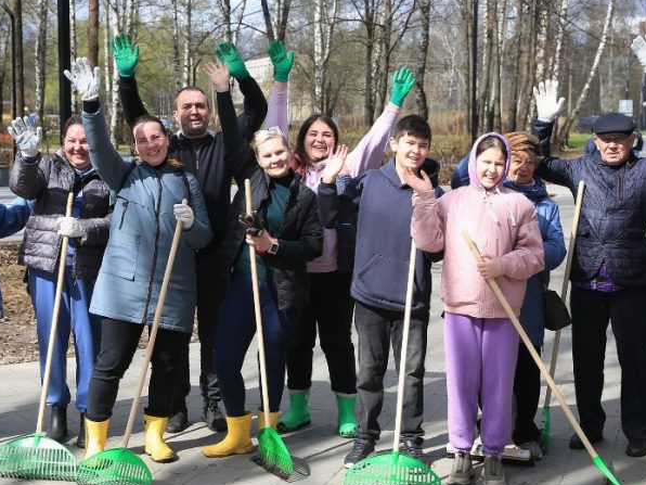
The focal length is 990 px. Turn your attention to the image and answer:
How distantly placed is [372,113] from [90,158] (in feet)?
65.5

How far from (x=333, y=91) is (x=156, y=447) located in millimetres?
34997

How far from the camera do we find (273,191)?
5158 millimetres

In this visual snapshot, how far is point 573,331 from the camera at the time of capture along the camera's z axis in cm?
538

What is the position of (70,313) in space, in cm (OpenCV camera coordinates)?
(-139, 39, 540)

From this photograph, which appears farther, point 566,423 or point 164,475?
point 566,423

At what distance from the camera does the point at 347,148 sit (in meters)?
5.45

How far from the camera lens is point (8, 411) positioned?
607cm

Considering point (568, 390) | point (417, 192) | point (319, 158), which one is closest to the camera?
point (417, 192)

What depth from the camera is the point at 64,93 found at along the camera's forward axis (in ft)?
31.5

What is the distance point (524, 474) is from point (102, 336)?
2253 millimetres

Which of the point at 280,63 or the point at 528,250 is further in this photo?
the point at 280,63

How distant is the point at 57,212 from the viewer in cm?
531

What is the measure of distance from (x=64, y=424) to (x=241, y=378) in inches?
42.5

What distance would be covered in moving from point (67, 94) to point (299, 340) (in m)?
5.13

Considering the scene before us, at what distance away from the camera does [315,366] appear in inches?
292

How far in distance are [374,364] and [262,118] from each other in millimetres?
1547

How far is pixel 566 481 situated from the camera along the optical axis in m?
4.98

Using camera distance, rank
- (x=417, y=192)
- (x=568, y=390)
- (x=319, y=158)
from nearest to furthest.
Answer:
(x=417, y=192) < (x=319, y=158) < (x=568, y=390)

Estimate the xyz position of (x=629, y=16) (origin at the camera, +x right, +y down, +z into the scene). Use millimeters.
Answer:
(16205, -11940, 52555)

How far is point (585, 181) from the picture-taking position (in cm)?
519

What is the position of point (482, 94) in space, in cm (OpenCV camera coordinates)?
(440, -406, 2727)
